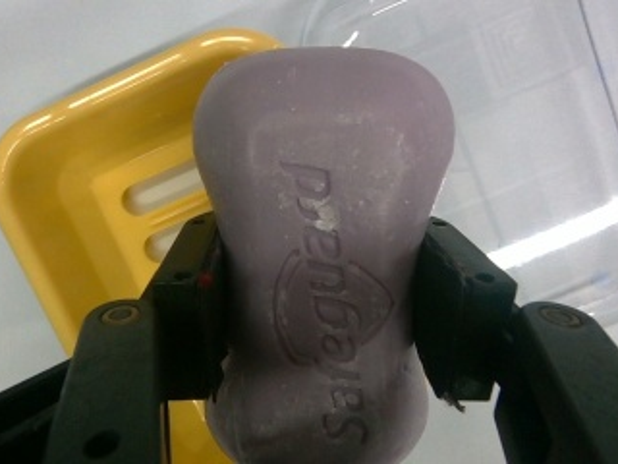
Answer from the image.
The distance from the camera to the dish at (60, 203) is 125mm.
In this image, the depth of the purple soap at (321, 252) is roughly 77mm.
From the look of it, pixel (350, 45) is 141mm from the camera.
